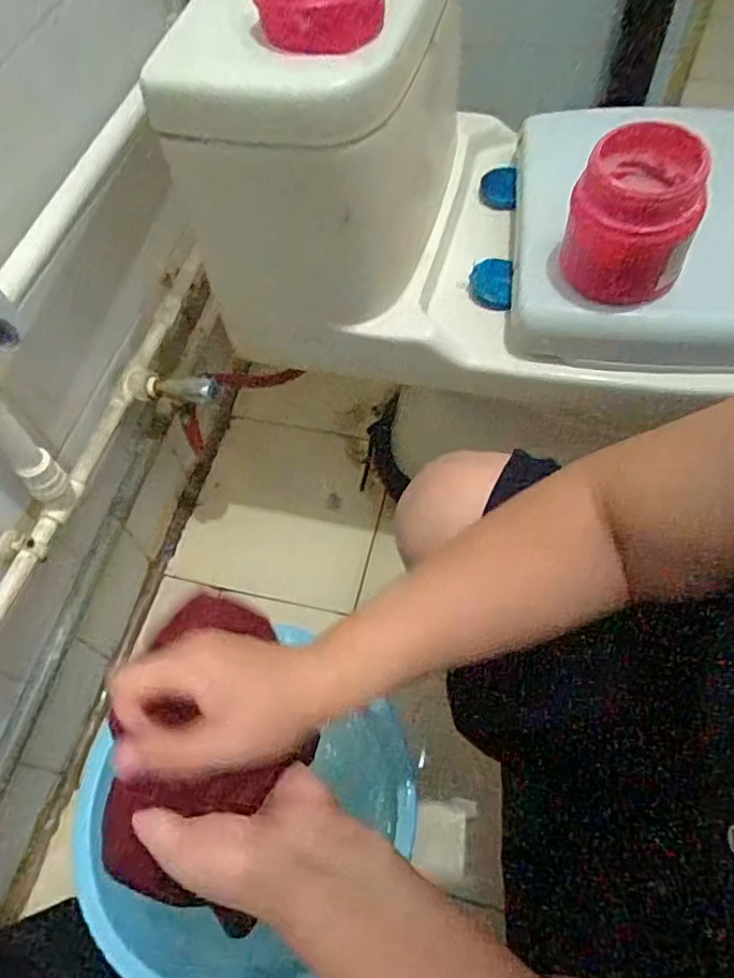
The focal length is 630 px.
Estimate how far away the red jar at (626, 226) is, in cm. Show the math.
Edge pixels: (674, 123), (596, 304)
Actual size ≈ 16.3 cm
Size in pixels = √((674 − 596)² + (304 − 123)²) = 197 px
Distance = focal length × actual size ÷ size in pixels = 630 × 16.3 ÷ 197 = 52.1 cm
